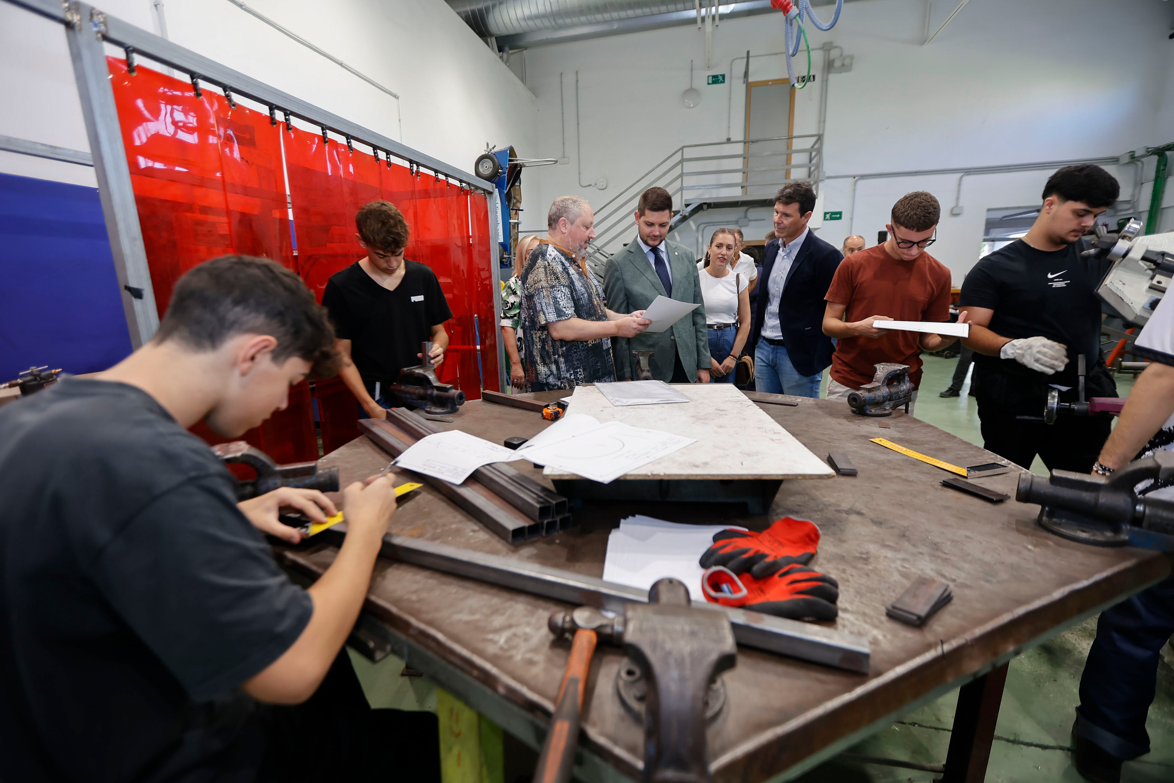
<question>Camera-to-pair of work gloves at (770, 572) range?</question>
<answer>Its depth is about 92.3 centimetres.</answer>
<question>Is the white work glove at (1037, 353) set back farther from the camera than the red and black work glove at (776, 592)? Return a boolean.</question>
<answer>True</answer>
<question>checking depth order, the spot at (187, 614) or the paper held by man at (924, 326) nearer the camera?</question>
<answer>Closer: the spot at (187, 614)</answer>
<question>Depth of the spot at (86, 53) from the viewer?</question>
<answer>Depth: 138.8 centimetres.</answer>
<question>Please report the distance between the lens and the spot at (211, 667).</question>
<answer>72.5 centimetres, roughly.</answer>
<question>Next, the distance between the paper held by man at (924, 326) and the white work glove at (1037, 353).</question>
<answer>Looks like 30.4 centimetres.</answer>
